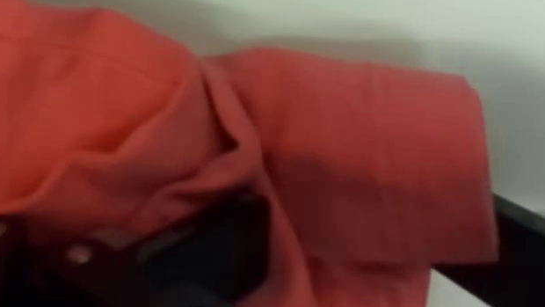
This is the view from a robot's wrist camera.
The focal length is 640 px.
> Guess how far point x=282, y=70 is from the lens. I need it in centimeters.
13.2 centimeters
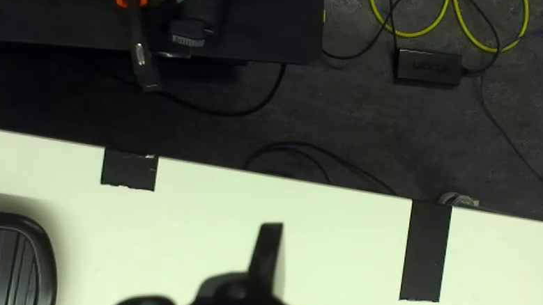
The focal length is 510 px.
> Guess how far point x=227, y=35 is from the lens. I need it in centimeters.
56.2 centimeters
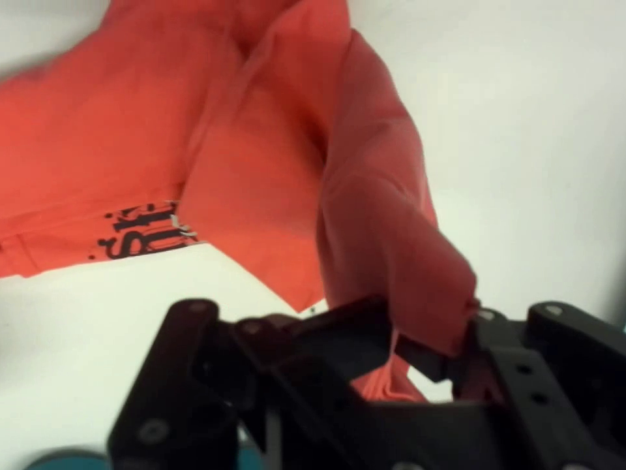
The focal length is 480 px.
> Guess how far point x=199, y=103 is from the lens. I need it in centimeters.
27.6 centimeters
